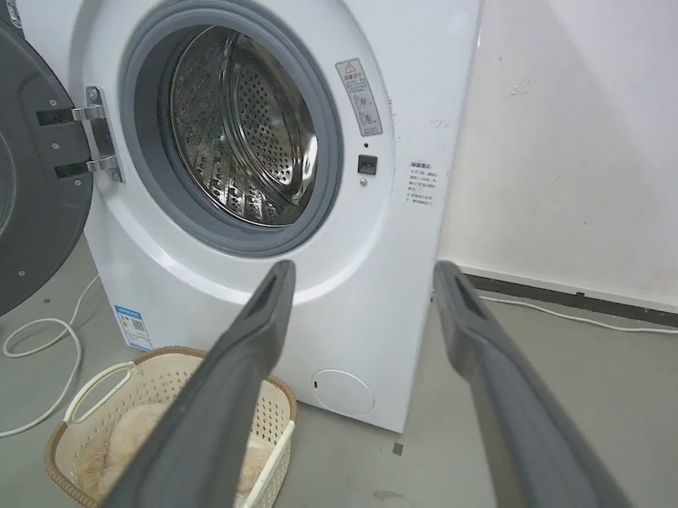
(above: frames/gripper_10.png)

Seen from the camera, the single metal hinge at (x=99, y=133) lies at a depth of 20.6 inches.
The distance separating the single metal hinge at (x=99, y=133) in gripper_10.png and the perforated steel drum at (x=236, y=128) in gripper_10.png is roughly 9.6 inches.
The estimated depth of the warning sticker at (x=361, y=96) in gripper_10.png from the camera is 14.8 inches.
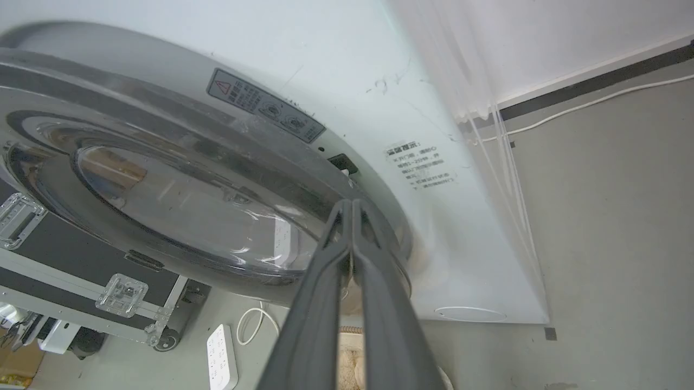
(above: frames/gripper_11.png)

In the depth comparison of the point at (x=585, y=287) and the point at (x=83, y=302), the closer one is the point at (x=585, y=287).
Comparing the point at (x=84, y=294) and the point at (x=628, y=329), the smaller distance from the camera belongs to the point at (x=628, y=329).
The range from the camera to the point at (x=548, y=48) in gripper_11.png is 22.7 inches.
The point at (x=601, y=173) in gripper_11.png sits 20.9 inches from the camera.
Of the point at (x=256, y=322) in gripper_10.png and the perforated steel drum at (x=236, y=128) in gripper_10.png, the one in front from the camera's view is the point at (x=256, y=322) in gripper_10.png.
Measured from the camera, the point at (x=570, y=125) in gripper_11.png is 24.8 inches away.
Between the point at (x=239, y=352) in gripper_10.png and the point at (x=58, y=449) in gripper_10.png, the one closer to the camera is the point at (x=239, y=352) in gripper_10.png.
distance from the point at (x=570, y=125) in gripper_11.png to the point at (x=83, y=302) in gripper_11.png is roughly 55.0 inches
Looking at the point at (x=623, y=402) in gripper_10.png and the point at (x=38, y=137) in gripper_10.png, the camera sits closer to the point at (x=38, y=137) in gripper_10.png.
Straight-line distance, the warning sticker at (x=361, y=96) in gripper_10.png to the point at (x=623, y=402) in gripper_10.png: 31.4 inches.
